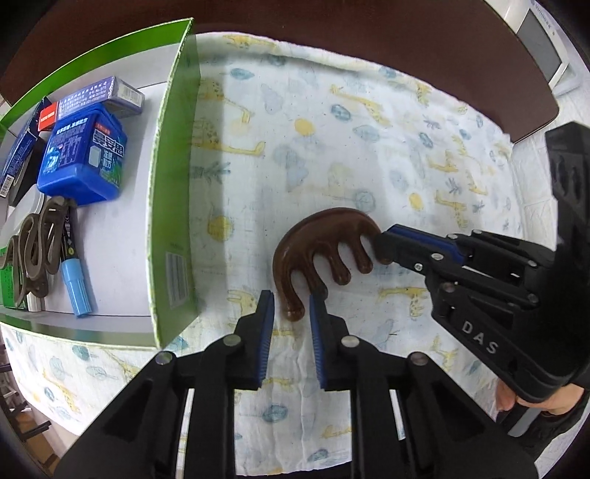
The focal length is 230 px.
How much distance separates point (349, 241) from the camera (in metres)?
0.149

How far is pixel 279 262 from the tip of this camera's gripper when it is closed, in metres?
0.026

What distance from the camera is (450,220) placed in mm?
187

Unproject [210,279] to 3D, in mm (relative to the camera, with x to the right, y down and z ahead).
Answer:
(-55, 24, 137)

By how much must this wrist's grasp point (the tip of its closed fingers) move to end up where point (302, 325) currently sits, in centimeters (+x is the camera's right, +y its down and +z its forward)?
(0.5, 2.2, 1.4)

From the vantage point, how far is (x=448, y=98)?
193 mm

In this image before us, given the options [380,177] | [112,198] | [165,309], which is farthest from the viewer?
[380,177]

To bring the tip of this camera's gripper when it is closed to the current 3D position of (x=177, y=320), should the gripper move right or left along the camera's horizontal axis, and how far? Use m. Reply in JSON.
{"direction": "left", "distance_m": 0.061}

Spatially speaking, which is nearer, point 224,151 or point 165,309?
point 165,309

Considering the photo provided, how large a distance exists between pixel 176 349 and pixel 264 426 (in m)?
0.088

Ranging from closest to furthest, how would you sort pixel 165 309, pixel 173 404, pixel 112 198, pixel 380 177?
pixel 173 404 → pixel 165 309 → pixel 112 198 → pixel 380 177

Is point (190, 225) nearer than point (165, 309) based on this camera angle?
No

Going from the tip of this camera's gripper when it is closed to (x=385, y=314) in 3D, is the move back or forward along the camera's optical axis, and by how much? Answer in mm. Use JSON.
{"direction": "forward", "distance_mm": 28}

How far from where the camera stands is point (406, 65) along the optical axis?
17.0 cm

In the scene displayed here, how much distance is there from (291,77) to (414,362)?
22.7 centimetres

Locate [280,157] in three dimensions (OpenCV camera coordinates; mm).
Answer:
(-11, -61, 158)

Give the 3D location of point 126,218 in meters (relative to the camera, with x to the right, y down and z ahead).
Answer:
(-0.121, -0.016, 0.128)

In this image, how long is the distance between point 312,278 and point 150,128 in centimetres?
17.1

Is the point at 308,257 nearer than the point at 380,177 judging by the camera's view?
Yes

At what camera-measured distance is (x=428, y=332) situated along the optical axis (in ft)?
0.543

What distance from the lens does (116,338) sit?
0.112 metres

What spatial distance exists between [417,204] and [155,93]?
0.258 metres

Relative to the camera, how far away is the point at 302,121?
0.544 feet

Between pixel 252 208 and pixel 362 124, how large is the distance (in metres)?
0.125

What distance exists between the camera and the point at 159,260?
0.088m

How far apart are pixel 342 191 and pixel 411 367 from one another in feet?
0.430

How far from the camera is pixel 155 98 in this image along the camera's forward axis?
0.141 m
